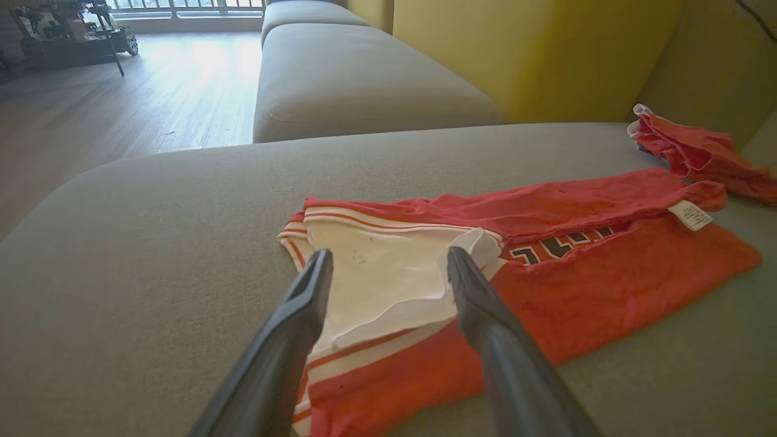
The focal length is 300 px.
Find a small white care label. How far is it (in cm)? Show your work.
Pixel: (689, 213)
Edge pixels: (678, 202), (703, 225)
Apparent span = √((703 - 678)² + (225 - 202)²) = 34 px
True span ≈ 3.0 cm
Distance from the camera = focal length · true span / apparent span = 300 · 3.0 / 34 = 26.5 cm
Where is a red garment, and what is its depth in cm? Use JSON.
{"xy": [697, 150], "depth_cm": 35.0}
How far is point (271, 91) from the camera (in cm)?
65.8
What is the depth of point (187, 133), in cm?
123.7
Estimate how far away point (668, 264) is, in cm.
25.3
